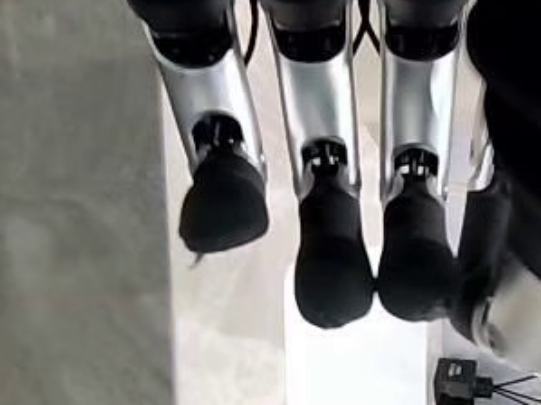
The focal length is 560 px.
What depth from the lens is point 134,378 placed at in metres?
0.24

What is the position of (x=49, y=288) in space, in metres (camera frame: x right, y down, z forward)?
(-0.092, 0.038, 0.259)

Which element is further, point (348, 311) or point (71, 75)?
point (71, 75)

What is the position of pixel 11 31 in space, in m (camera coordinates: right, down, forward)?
(-0.104, -0.069, 0.267)

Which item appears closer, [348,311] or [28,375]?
[348,311]

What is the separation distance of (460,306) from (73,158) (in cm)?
18.6

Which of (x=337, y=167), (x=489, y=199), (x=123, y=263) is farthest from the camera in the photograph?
(x=123, y=263)

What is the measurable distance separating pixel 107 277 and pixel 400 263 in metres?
0.15

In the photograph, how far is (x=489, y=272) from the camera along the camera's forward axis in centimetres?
11.0

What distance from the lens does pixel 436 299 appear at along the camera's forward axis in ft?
0.40

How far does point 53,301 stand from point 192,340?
0.07m

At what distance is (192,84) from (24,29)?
0.17 metres

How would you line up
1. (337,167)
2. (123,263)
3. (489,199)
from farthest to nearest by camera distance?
(123,263), (337,167), (489,199)

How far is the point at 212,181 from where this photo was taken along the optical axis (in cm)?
13.1

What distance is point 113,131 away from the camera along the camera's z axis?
9.66 inches

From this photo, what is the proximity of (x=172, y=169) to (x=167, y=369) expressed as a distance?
8.1cm

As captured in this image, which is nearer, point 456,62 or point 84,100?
point 456,62

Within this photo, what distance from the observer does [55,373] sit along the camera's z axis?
10.16 inches

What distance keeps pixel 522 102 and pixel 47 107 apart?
9.18 inches

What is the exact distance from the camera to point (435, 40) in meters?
0.12

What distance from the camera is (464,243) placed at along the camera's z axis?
123 millimetres

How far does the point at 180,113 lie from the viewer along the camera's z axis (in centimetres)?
13.5

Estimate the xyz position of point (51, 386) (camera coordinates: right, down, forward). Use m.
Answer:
(-0.092, 0.080, 0.259)
